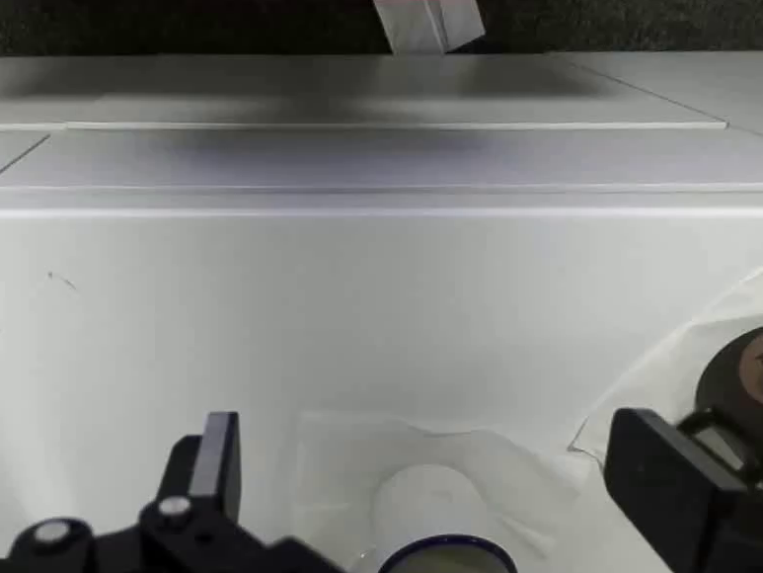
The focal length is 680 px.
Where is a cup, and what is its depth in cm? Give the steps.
Position in the image: (439, 556)
Edges: (372, 534), (492, 527)
Span in pixels = sqrt((492 - 372)^2 + (534 - 527)^2) = 120 px
Real span ≈ 7.8 cm
Distance = focal length * real span / span in pixels = 680 * 7.8 / 120 = 44.2 cm
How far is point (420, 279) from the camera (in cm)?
41.5
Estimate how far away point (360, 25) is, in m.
0.961
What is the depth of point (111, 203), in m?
0.408
